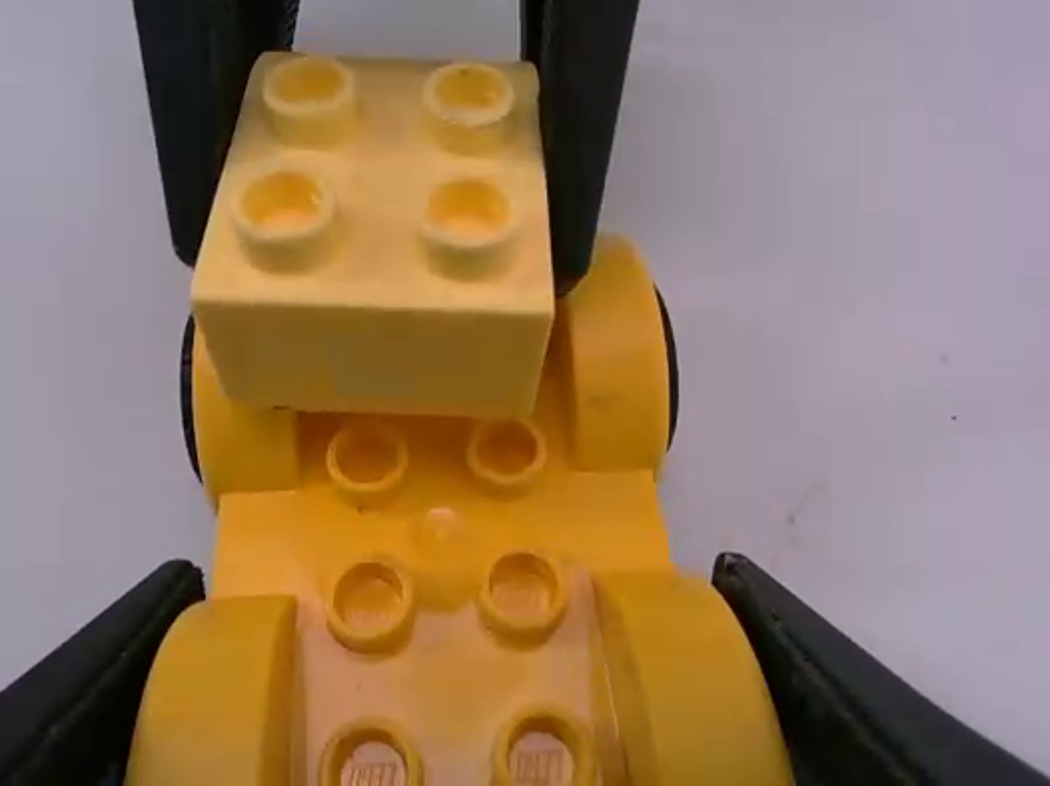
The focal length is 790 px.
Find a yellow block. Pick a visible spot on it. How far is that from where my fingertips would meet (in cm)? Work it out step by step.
Where the fingertips would meet: pixel (453, 603), depth ≈ 9.5 cm
Yellow block: pixel (372, 276), depth ≈ 7.2 cm
Ahead = object depth − fingertip depth = 7.2 − 9.5 = -2.3 cm
Right of the fingertips ≈ -0.8 cm
Down from the fingertips ≈ -3.9 cm
Straight-line distance = √(ahead² + right² + down²) = √((-2.3)² + (-0.8)² + (-3.9)²) = 4.6 cm
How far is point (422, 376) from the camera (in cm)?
7.8
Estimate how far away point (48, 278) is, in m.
0.138
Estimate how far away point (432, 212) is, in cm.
7.5
